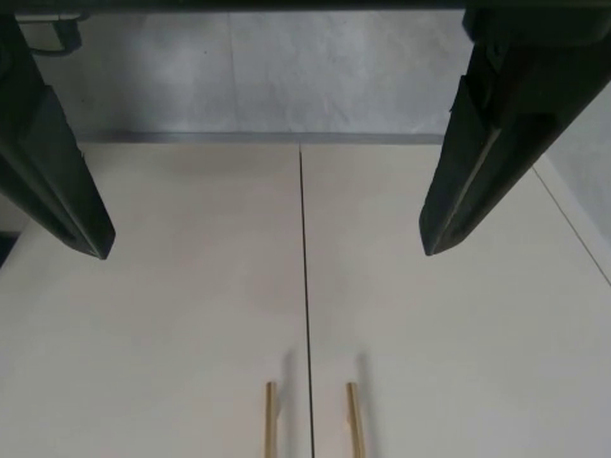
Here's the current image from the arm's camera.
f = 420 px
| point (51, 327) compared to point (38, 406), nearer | point (38, 406) |
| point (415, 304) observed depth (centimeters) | 52.5 |
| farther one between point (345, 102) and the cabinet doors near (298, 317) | point (345, 102) |
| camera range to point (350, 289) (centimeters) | 54.0 |
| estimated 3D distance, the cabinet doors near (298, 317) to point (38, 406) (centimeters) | 29.2 |
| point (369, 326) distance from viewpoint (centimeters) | 50.3 |
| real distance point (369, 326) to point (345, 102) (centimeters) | 50.6 |
